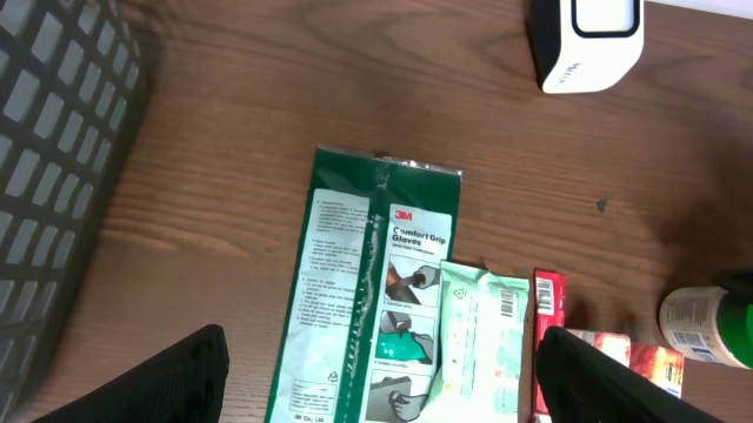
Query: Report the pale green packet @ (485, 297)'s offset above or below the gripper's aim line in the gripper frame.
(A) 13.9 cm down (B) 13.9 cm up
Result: (A)
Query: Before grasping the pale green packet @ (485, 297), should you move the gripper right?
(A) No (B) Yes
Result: (B)
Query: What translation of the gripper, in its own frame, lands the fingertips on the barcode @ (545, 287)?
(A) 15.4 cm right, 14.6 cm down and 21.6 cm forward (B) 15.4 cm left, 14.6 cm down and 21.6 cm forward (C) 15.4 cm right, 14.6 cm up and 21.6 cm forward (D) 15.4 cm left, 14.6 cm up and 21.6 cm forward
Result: (A)
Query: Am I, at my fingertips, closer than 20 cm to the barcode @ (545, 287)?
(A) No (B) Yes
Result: (A)
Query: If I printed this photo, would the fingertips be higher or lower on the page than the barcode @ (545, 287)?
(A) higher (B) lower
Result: (B)
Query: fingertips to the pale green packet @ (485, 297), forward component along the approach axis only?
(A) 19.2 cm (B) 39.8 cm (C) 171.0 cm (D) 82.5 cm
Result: (A)
